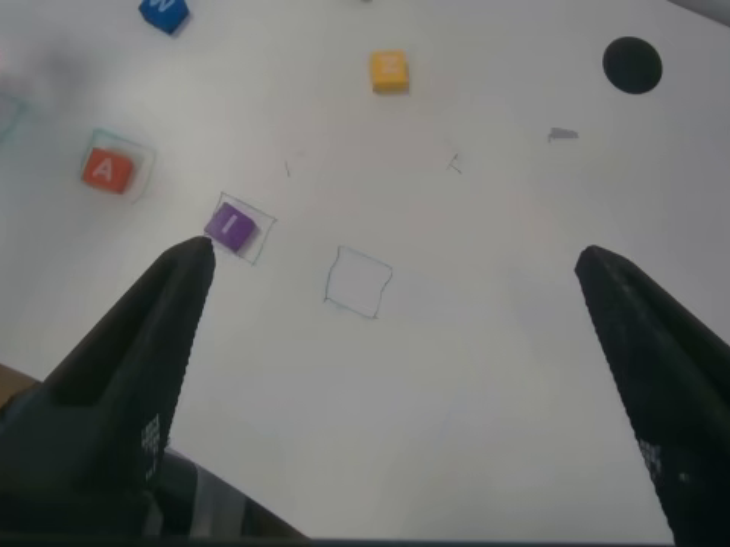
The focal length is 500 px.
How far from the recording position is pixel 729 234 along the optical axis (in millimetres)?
457

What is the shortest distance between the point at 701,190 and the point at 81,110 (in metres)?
0.56

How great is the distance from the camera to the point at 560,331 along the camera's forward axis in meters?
0.43

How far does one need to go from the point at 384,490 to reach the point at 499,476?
3.80 inches

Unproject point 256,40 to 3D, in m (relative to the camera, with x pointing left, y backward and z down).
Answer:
(0.099, -0.445, -0.211)

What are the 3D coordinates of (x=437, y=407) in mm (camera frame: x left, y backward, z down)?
(-60, -411, 112)

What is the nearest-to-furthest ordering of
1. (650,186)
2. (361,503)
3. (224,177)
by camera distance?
(361,503), (224,177), (650,186)

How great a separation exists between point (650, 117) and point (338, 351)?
0.36 m

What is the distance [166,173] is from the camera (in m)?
0.42

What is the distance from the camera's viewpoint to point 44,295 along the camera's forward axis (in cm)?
39.5

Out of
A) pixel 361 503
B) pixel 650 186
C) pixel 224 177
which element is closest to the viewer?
pixel 361 503

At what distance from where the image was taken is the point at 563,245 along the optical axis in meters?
0.44

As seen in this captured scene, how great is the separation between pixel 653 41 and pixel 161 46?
463 mm

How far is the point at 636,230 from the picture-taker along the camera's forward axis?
45.0 cm

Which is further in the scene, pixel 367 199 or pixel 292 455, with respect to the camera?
pixel 367 199

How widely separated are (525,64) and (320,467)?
40.5 centimetres

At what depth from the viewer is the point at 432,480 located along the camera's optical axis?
1.316 feet

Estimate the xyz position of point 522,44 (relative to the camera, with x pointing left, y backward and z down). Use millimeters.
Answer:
(-148, -468, -216)

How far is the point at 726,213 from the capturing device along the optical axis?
0.46 meters

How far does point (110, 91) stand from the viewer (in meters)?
0.43

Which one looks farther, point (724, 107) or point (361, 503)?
point (724, 107)

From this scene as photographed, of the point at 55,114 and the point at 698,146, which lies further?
the point at 698,146

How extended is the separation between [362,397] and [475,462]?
0.11 meters
